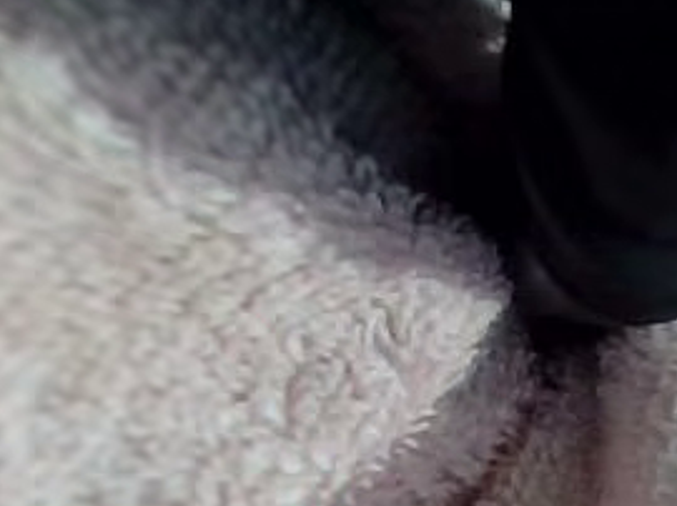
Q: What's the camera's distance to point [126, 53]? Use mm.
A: Approximately 91 millimetres.
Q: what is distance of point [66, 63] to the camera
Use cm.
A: 9.1 centimetres, roughly.
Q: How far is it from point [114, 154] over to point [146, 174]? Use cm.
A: approx 0.4 centimetres
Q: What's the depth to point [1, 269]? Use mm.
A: Around 89 millimetres.
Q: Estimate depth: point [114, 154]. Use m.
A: Close to 0.090 metres.
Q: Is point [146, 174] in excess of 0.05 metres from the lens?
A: yep
